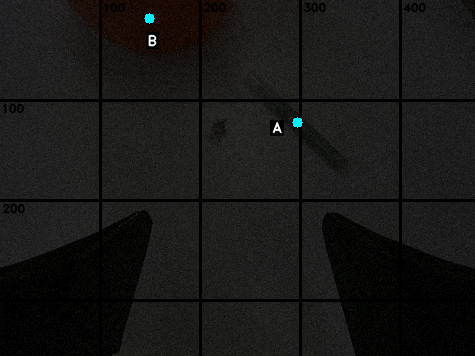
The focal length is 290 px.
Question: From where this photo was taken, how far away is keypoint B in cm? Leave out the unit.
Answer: 19.8

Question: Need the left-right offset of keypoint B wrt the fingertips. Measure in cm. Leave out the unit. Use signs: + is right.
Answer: -5.9

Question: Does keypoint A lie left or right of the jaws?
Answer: right

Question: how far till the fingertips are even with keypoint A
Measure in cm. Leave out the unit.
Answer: 11.6

